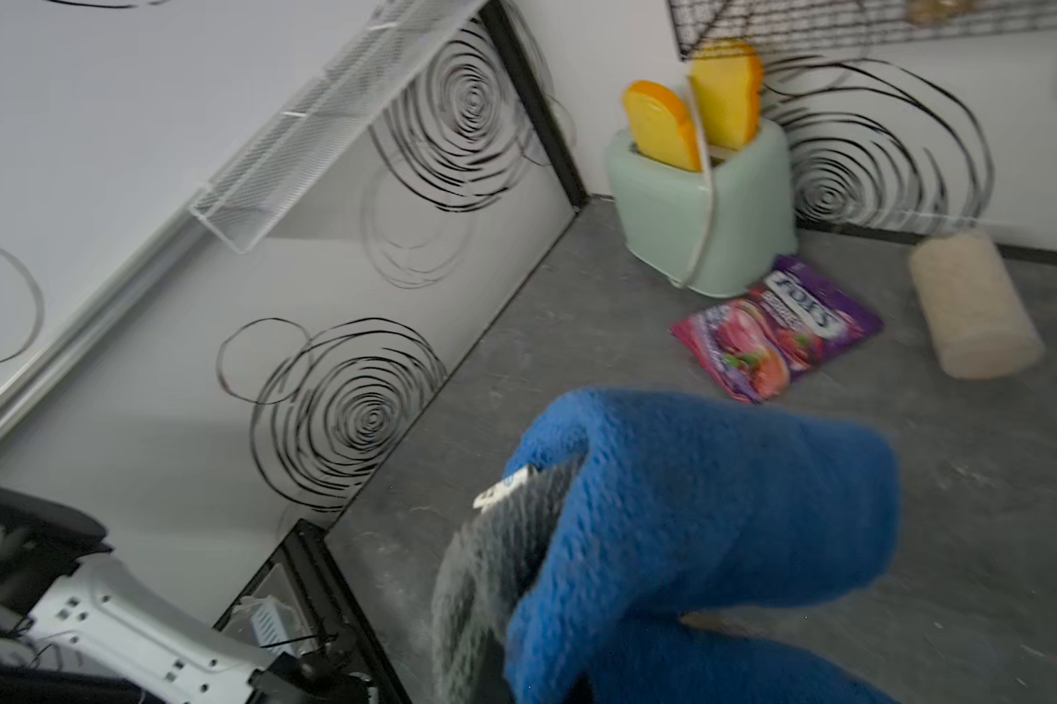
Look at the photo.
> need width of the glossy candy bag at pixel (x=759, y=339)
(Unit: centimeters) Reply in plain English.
The width across the glossy candy bag at pixel (x=759, y=339) works out to 10.4 centimetres.
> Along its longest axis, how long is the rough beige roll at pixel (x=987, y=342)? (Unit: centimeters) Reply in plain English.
The real-world length of the rough beige roll at pixel (x=987, y=342) comes to approximately 12.9 centimetres.
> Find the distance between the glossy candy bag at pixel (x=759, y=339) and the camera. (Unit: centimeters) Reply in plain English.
The depth of the glossy candy bag at pixel (x=759, y=339) is 50.7 centimetres.
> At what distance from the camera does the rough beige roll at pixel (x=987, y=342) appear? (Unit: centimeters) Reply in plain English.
The rough beige roll at pixel (x=987, y=342) is at a depth of 39.2 centimetres.
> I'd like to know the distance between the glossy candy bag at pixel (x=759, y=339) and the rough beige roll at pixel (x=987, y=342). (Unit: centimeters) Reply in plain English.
distance from the glossy candy bag at pixel (x=759, y=339) to the rough beige roll at pixel (x=987, y=342) is roughly 17.7 centimetres
